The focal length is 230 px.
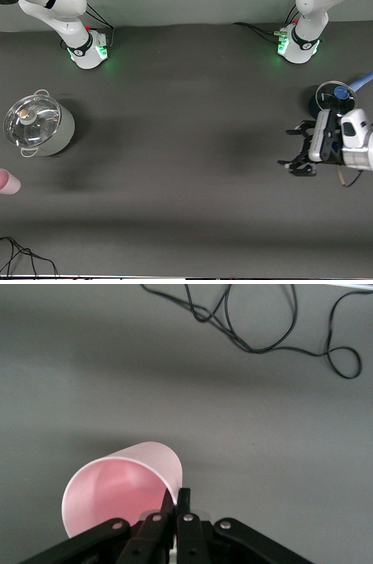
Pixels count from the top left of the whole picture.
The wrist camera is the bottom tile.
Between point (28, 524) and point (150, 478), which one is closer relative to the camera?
point (150, 478)

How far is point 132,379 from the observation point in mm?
397

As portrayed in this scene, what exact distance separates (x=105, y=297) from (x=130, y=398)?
0.176m

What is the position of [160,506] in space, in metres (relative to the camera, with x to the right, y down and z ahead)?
(-0.026, 0.076, 0.210)

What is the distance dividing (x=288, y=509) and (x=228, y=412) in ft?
0.717

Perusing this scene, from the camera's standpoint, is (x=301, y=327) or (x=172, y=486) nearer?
(x=172, y=486)

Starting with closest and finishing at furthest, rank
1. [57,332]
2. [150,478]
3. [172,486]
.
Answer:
1. [172,486]
2. [150,478]
3. [57,332]

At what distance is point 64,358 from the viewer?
39.1 centimetres

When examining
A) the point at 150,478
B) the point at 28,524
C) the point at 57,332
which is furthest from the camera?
the point at 28,524

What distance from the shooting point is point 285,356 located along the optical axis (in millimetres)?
398

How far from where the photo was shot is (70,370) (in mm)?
393

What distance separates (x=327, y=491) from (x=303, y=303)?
345 millimetres

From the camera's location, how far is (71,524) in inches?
5.61

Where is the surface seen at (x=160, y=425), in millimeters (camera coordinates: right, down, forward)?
(-50, 2, 406)

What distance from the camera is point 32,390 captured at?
0.395 meters

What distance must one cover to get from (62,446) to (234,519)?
1.262 feet

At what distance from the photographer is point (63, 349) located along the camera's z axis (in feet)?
1.277

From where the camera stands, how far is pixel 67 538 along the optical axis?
423 millimetres

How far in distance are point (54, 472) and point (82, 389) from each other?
160 millimetres

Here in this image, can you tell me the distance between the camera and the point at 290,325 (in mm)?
393

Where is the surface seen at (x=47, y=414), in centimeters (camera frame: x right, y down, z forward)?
(-25.0, -1.9, 39.9)

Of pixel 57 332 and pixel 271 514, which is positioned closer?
pixel 57 332

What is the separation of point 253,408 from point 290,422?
0.075 meters
